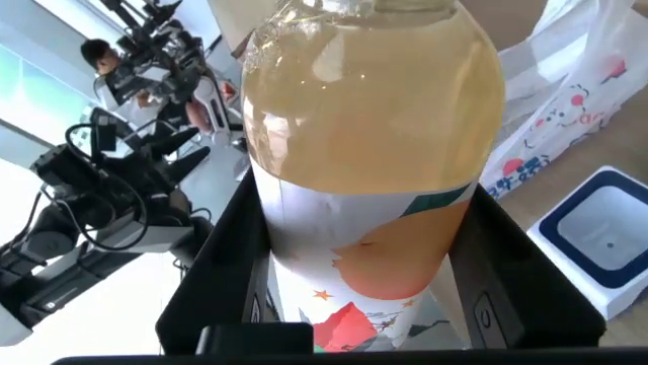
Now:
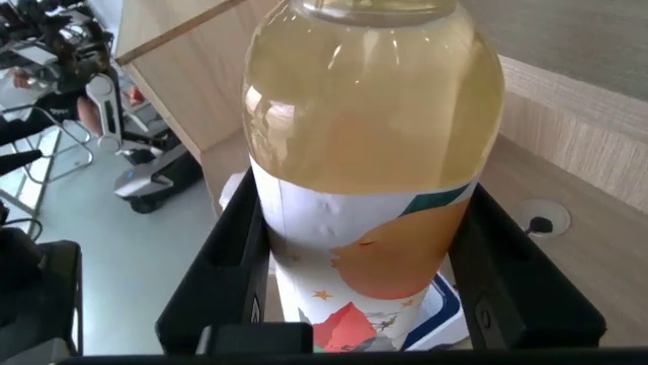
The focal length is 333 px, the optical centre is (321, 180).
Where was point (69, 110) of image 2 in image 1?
[181, 116]
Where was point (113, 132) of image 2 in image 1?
[222, 126]
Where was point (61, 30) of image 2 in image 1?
[163, 47]
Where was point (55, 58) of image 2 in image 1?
[168, 72]
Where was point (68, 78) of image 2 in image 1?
[180, 87]
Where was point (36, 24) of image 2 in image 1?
[149, 47]
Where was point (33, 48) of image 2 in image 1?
[152, 68]
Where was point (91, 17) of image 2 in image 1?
[181, 28]
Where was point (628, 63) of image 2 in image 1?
out of view
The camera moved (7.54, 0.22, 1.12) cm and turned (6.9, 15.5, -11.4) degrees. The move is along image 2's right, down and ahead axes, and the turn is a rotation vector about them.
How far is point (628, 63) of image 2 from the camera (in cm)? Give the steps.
Match in image 1: out of view, so can't triangulate
Depth ~ 20.4 cm
